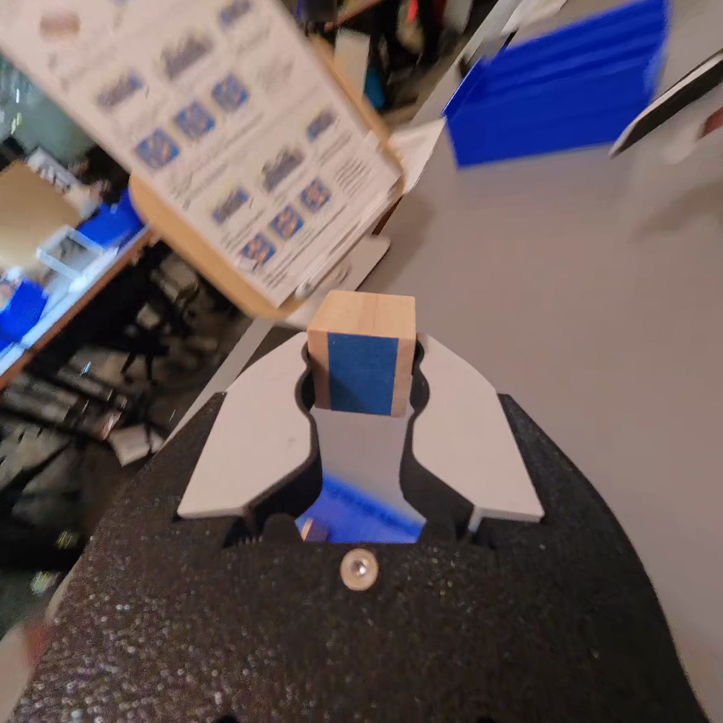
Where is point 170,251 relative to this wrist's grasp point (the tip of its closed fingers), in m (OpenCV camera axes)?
(-0.924, -0.522, 1.324)

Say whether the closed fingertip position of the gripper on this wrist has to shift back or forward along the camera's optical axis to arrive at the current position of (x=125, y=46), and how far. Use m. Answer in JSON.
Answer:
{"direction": "forward", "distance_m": 0.185}

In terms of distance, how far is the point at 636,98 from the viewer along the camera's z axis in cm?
41.5

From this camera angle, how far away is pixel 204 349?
1947 mm

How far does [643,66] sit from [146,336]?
208.9 cm

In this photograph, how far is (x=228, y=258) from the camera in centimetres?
38.4

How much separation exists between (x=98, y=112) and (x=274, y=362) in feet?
1.391

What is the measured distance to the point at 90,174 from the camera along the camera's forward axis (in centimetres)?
266.5

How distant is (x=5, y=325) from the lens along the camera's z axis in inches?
44.26

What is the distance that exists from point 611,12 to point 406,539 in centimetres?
84.7

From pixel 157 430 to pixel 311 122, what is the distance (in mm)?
1773

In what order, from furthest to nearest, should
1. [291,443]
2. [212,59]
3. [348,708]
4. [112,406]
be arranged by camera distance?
[112,406], [212,59], [291,443], [348,708]

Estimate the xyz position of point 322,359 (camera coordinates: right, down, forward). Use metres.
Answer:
(-0.015, -0.001, 0.116)

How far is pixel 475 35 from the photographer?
1.085 meters

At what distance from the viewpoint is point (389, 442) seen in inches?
14.04

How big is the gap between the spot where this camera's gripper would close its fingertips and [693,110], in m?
0.389

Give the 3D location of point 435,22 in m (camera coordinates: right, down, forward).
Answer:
(0.767, -3.528, 3.160)

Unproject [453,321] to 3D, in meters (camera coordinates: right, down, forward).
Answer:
(0.125, -0.055, 0.415)

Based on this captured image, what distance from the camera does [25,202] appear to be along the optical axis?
1118 millimetres

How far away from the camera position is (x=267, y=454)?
0.073 metres

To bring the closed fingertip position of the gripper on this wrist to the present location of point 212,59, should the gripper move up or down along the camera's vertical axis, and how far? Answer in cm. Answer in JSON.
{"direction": "up", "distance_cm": 34.9}

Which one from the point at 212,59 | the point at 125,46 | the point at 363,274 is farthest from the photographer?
the point at 363,274

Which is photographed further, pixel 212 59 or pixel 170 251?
pixel 170 251

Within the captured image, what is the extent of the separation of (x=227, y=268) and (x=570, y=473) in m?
0.410

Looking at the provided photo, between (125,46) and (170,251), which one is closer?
(125,46)

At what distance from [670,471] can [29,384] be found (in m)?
3.721

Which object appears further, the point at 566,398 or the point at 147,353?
the point at 147,353
